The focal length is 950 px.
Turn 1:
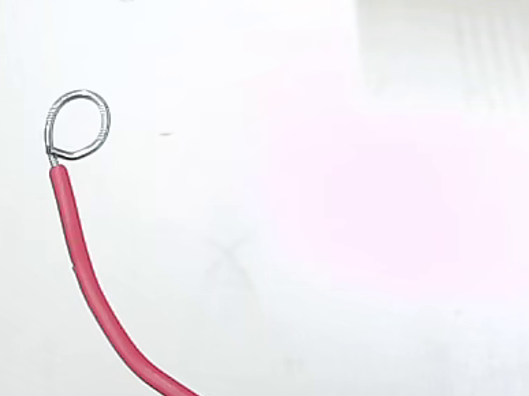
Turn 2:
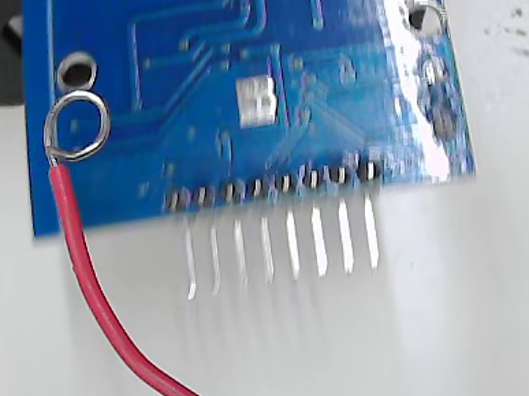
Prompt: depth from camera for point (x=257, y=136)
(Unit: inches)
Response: 7.3

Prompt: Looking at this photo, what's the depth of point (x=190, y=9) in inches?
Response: 7.5

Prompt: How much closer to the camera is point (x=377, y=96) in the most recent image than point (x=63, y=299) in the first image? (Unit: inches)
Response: 2.7

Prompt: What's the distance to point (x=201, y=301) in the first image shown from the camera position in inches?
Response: 9.9

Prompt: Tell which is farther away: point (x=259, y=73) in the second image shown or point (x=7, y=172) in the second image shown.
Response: point (x=7, y=172) in the second image shown

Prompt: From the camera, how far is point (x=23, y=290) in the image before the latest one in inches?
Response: 10.1

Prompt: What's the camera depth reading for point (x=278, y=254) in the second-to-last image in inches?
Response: 10.0

